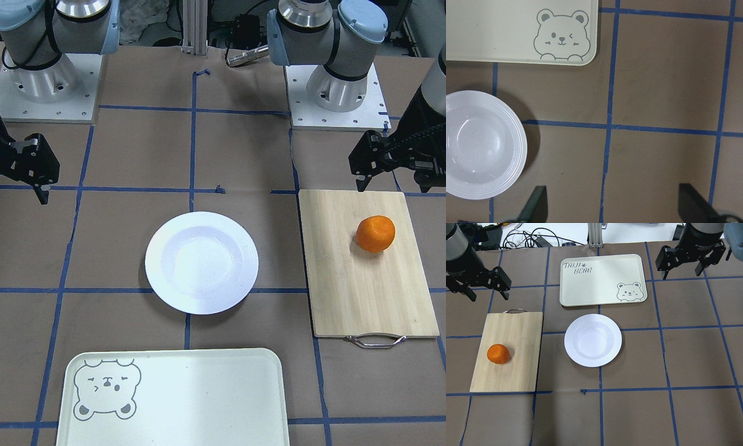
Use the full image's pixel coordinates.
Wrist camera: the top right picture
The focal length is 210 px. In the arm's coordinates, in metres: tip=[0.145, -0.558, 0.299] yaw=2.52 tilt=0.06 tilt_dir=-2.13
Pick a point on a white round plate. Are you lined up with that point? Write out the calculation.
White round plate: at (478, 158)
Spot straight below the gripper: (602, 134)
Error right in the picture ≈ -0.265 m
Error up in the picture ≈ -0.047 m
Picture right, in the arm's axes = (cos(yaw), sin(yaw)) = (cos(2.52), sin(2.52)) = (-0.813, 0.582)
Picture up, in the arm's axes = (-sin(yaw), cos(yaw)) = (-0.582, -0.813)
Move = error right × picture right + error up × picture up = -0.265 × (-0.813, 0.582) + (-0.047) × (-0.582, -0.813) = (0.243, -0.116) m
Target = tip + move = (0.145, -0.558) + (0.243, -0.116) = (0.388, -0.674) m
Length of the move = √(0.243² + (-0.116)²) = 0.269 m
Lined up (within 0.02 m)? 0.269 ≥ 0.02, so no
